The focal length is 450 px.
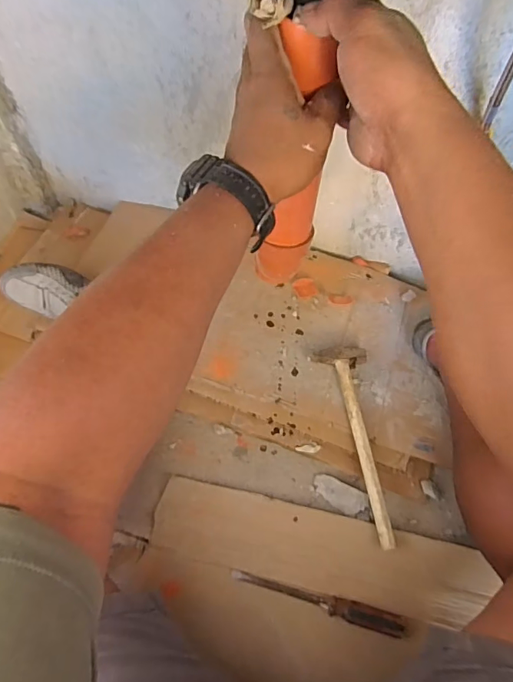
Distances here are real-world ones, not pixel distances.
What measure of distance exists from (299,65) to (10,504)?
1.114 feet

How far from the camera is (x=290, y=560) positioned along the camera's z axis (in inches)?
24.94

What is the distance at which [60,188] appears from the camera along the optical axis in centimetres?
98.6

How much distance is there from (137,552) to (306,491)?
267 millimetres

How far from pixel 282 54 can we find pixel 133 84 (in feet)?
1.730

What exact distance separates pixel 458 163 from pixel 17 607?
30.4cm

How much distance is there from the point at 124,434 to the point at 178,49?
2.130ft

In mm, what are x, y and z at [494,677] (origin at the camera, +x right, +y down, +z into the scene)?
(235, 333, 435)

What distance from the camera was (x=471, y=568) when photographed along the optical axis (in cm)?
58.0

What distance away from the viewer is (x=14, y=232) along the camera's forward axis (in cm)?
98.5

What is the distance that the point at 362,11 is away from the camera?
0.879 ft

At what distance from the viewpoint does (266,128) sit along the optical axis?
312 millimetres

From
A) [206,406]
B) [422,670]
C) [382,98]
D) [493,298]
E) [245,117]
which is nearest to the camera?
[493,298]

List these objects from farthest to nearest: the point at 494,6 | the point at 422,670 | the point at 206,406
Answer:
1. the point at 206,406
2. the point at 494,6
3. the point at 422,670

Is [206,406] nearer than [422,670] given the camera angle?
No

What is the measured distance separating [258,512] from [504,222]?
1.786 ft

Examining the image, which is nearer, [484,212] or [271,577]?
[484,212]

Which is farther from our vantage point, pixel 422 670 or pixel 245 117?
pixel 422 670

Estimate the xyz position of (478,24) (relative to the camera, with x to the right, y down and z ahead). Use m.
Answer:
(0.271, -0.386, 0.549)

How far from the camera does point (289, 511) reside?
66.5 cm

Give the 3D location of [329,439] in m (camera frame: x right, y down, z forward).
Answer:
(0.117, 0.157, 0.711)

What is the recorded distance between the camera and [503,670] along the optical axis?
1.423ft

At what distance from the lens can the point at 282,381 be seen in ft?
2.450
